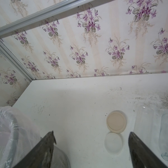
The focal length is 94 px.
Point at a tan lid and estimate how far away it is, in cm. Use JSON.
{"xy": [116, 122], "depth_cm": 39.6}
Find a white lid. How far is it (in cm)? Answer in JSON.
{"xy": [113, 143], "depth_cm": 35.5}
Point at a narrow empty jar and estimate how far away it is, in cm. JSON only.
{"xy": [143, 120], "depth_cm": 37.6}
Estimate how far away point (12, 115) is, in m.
0.211
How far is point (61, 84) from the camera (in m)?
0.680
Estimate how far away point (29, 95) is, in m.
0.707
